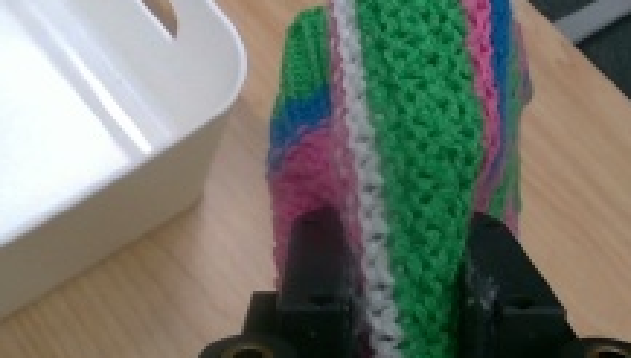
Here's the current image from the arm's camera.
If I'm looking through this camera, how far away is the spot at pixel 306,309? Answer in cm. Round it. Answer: About 7 centimetres.
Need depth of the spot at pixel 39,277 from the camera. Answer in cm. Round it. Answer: That's 26 centimetres.
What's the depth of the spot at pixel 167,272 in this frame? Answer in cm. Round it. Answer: Roughly 31 centimetres from the viewpoint.
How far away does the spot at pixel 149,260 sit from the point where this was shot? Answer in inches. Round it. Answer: That's 12 inches.
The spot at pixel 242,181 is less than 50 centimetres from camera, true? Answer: Yep
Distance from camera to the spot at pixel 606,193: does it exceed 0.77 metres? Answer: Nope
